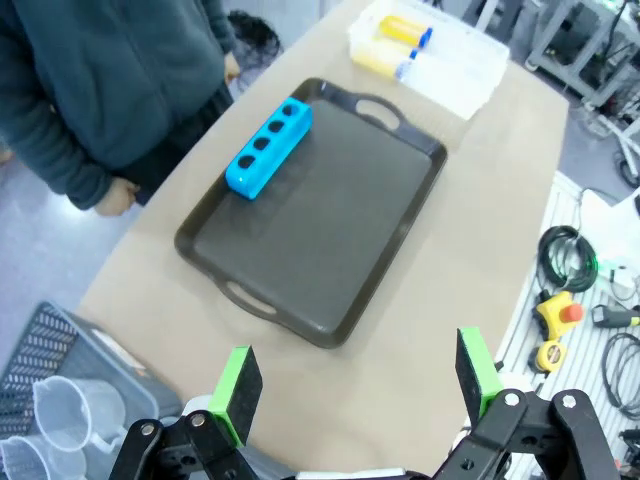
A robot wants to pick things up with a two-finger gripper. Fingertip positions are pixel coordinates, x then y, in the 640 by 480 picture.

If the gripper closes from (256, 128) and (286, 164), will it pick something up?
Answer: Yes

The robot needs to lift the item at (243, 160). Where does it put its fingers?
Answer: [[248, 135], [295, 155]]

